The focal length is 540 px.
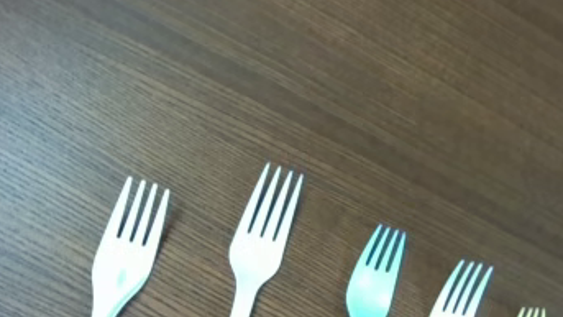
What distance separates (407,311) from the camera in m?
0.289

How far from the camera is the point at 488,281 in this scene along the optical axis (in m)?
0.303

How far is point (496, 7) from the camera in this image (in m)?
0.351

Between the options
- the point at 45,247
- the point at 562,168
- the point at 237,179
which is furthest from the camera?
the point at 562,168

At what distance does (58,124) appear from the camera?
0.902ft

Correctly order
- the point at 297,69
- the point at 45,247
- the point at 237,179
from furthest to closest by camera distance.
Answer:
the point at 297,69 → the point at 237,179 → the point at 45,247

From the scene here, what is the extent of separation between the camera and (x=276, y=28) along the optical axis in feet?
1.028

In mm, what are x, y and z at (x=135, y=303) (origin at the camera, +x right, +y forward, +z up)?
(-71, 262, -71)

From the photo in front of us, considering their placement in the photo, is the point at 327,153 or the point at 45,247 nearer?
the point at 45,247

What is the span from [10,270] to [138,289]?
59mm

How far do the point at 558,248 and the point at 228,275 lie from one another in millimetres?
204

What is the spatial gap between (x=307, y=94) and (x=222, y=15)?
0.215 ft

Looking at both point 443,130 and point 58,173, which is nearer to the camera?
point 58,173

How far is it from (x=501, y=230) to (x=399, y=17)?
0.145 meters

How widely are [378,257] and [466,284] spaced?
5.7 centimetres

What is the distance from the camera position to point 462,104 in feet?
1.076

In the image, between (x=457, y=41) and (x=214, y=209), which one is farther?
(x=457, y=41)

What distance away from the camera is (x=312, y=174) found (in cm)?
29.7

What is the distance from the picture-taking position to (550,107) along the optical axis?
342 millimetres

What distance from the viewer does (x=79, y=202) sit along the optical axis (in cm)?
26.8

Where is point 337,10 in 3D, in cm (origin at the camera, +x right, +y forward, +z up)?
(3.4, 32.5, 8.9)

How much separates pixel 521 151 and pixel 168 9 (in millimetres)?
229

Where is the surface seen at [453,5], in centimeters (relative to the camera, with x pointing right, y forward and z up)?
(11.2, 34.4, 9.9)
